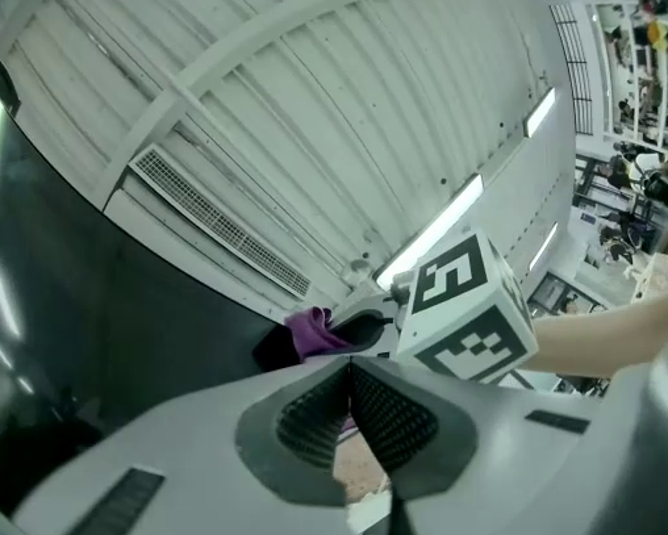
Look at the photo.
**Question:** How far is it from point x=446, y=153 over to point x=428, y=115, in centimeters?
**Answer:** About 38.4 cm.

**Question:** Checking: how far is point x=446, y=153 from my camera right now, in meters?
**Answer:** 1.449 m.

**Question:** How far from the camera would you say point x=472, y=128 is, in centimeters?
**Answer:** That's 139.4 cm.

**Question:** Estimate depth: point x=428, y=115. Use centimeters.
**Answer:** It's 123.9 cm away.

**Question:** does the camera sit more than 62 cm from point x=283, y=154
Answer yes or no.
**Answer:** yes

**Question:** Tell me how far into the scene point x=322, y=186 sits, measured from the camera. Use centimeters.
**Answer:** That's 129.5 cm.

